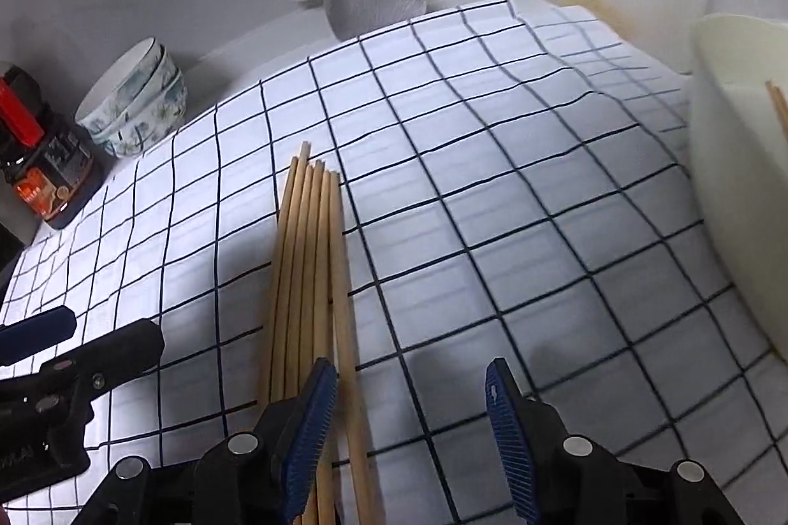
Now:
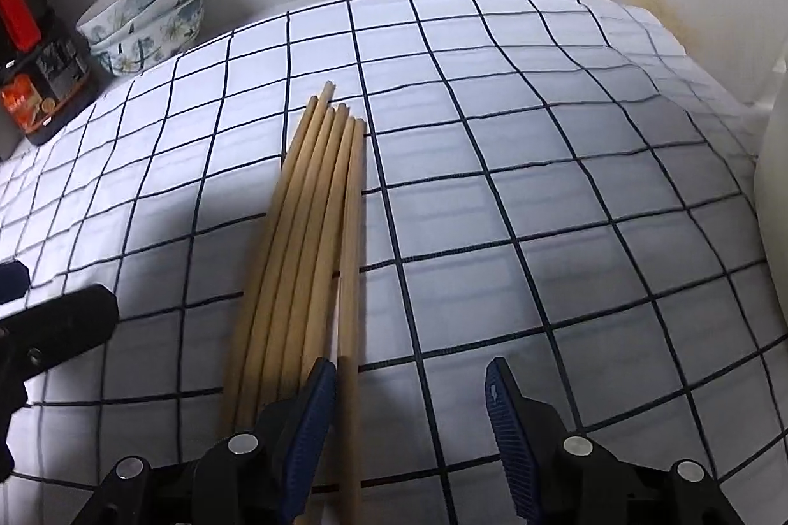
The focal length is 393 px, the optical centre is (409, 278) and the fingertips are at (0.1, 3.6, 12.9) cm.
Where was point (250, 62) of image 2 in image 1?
[236, 133]
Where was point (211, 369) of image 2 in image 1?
[247, 388]
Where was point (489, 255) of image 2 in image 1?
[447, 265]
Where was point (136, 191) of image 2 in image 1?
[161, 259]
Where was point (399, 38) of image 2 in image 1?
[358, 89]
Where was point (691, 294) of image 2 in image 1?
[628, 264]
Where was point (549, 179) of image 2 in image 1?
[493, 192]
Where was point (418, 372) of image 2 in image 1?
[400, 364]
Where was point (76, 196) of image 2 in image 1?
[108, 270]
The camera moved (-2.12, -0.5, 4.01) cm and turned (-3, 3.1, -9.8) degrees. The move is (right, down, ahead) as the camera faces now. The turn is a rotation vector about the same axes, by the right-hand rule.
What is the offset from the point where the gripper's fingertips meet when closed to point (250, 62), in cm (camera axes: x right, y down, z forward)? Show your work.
Same point in image 1: (236, 133)
Lens distortion: too large to triangulate
Estimated depth ≈ 23.2 cm
Right of the camera ≈ -11.3 cm
Down from the camera ≈ -15.4 cm
From the fingertips = (right, down, depth) - fingertips = (-11.3, -15.4, 23.2) - (0.1, 3.6, 12.9) = (-11.4, -19.0, 10.3) cm
Between the fingers? no
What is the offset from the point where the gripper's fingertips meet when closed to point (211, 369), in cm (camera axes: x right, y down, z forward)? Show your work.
Same point in image 1: (247, 388)
Lens distortion: large, but it has little effect on this depth
Without the rotation = (247, 388) rotated by (3, -3.1, 9.8) degrees = (209, 337)
Parallax in y = 337 - 369 = -32 px
Pixels from centre = 337 - 278 = 59 px
Depth = (focal length * move down - pixels from centre * move ahead) / parallax = (393 * (-0.5) - 59 * 4.01) / (-32) = (-196.5 - 236.59) / (-32) = -433.09 / (-32) = 13.5 cm
Right of the camera ≈ -7.6 cm
Down from the camera ≈ 3.5 cm
From the fingertips = (right, down, depth) - fingertips = (-7.6, 3.5, 13.5) - (0.1, 3.6, 12.9) = (-7.7, -0.1, 0.6) cm
Between the fingers? no
